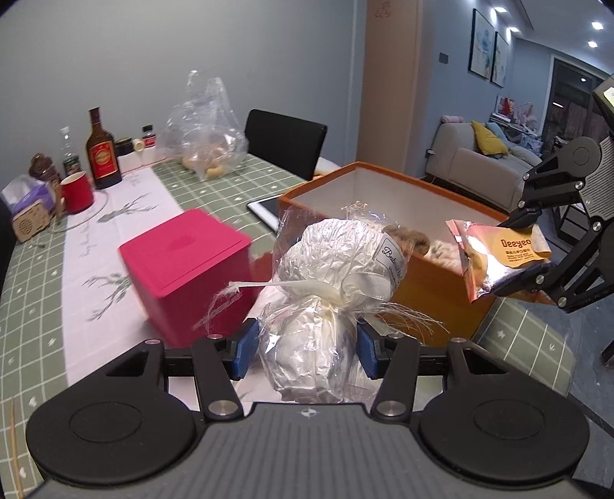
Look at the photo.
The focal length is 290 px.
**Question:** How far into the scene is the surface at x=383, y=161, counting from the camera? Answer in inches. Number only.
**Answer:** 105.5

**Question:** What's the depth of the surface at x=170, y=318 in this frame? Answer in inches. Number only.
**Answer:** 9.4

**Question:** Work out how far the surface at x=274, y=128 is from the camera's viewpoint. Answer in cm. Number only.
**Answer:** 85.8

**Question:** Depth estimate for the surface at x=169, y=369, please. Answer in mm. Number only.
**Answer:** 89

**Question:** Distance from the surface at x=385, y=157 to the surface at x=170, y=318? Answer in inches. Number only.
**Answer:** 109.1

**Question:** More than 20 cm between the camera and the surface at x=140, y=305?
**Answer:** yes

